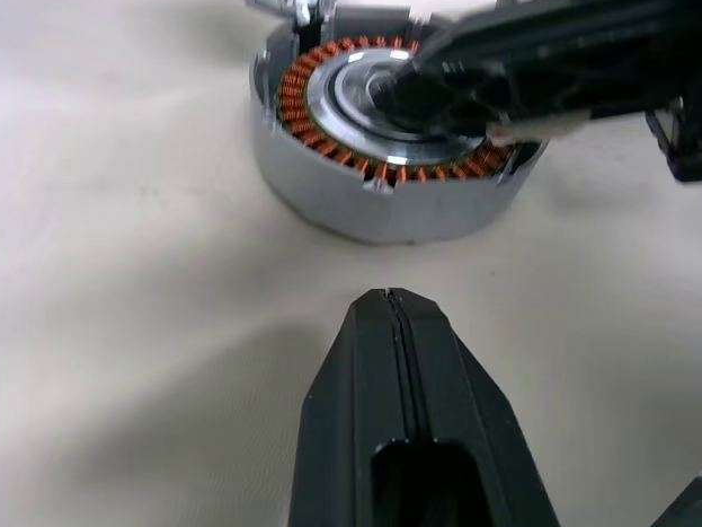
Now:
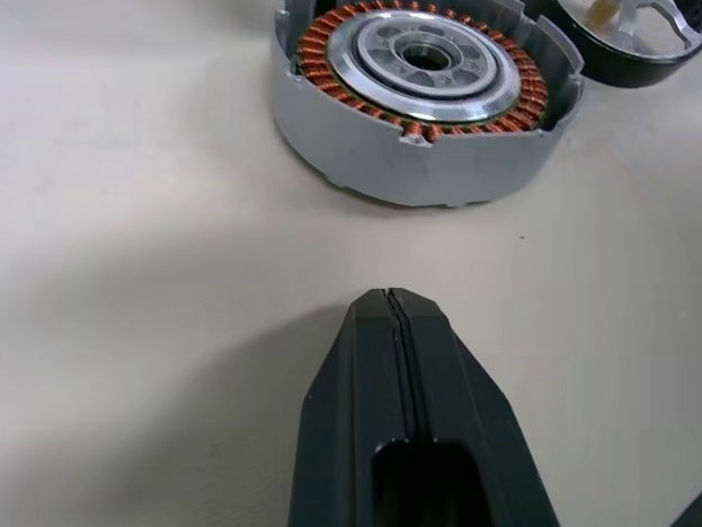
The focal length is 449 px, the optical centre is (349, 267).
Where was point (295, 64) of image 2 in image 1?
[273, 107]
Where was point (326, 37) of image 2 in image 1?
[305, 78]
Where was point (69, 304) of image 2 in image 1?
[58, 336]
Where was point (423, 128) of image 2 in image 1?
[388, 171]
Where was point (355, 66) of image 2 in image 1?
[331, 107]
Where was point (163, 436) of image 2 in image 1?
[138, 461]
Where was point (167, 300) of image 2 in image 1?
[147, 333]
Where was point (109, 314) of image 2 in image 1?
[94, 346]
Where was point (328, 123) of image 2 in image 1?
[299, 167]
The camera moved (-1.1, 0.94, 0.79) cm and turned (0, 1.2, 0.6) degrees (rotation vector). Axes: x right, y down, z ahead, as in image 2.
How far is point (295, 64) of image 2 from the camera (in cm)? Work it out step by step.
In image 1: (273, 107)
Lens distortion: small
Without the rotation = (273, 107) rotated by (0, -1.2, -0.6) degrees = (262, 107)
Disparity in y = 107 - 64 = 43 px
Pixels from centre = 107 - 267 = -160 px
Depth = (focal length * move down - pixels from centre * move ahead) / disparity = (449 * 0.94 - (-160) * 0.79) / 43 = (422.06 - (-126.4)) / 43 = 548.46 / 43 = 12.8 cm
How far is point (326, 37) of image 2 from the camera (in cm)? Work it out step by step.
In image 1: (305, 78)
Lens distortion: small
Without the rotation = (305, 78) rotated by (0, -1.2, -0.6) degrees = (294, 78)
Disparity in y = 78 - 37 = 41 px
Pixels from centre = 78 - 267 = -189 px
Depth = (focal length * move down - pixels from centre * move ahead) / disparity = (449 * 0.94 - (-189) * 0.79) / 41 = (422.06 - (-149.31)) / 41 = 571.37 / 41 = 13.9 cm
